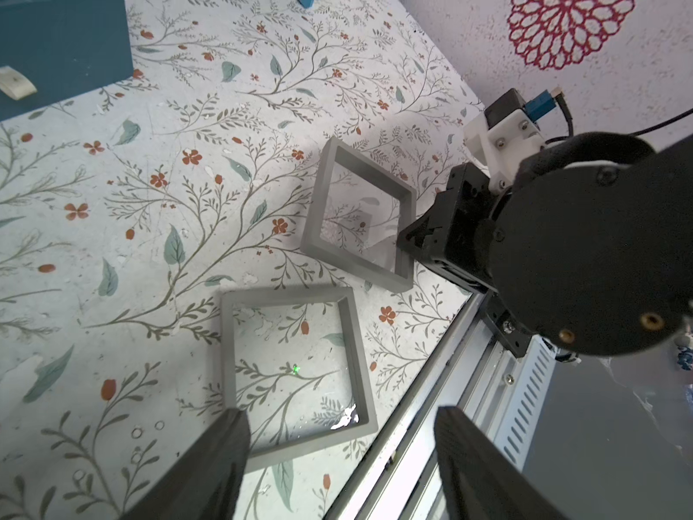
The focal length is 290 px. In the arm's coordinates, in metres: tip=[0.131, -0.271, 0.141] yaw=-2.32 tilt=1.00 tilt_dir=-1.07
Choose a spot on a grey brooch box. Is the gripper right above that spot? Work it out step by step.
Grey brooch box: at (272, 456)
Going straight down, the gripper lands at: (264, 415)
Offset right in the image ≈ 0.004 m
Offset up in the image ≈ -0.022 m
Image right, in the arm's axes = (cos(yaw), sin(yaw)) = (cos(-2.32), sin(-2.32)) = (-0.681, -0.732)
Image up, in the arm's axes = (-sin(yaw), cos(yaw)) = (0.732, -0.681)
Move = offset right × image right + offset up × image up = 0.004 × (-0.681, -0.732) + (-0.022) × (0.732, -0.681) = (-0.019, 0.012) m
Target = tip + move = (0.131, -0.271) + (-0.019, 0.012) = (0.112, -0.259) m
Length of the move = √((-0.019)² + 0.012²) = 0.022 m
Lined up (within 0.02 m)? 0.022 ≥ 0.02, so no
